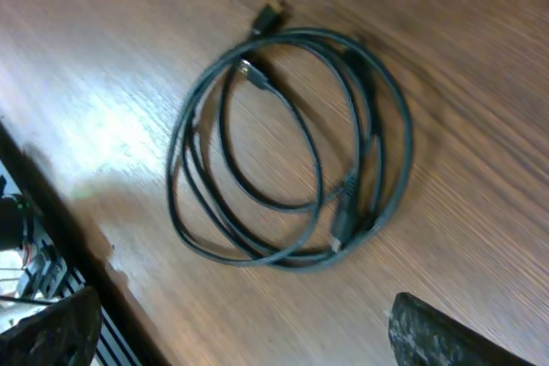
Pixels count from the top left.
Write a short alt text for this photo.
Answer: Dark cables lie loosely coiled on a brown wood-grain surface.
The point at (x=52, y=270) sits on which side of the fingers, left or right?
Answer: The answer is left.
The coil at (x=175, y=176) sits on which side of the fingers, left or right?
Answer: Easy: left.
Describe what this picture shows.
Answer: A loose bundle of dark cables with connectors rests on a shiny brown wood-grain surface, with dark gripper parts at the lower edges and some dark, slatted equipment at the left.
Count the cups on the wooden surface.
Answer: There are zero cups on the wooden surface.
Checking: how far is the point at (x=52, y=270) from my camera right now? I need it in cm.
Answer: About 38.0 centimeters.
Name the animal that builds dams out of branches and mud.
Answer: The beaver builds dams out of branches and mud.
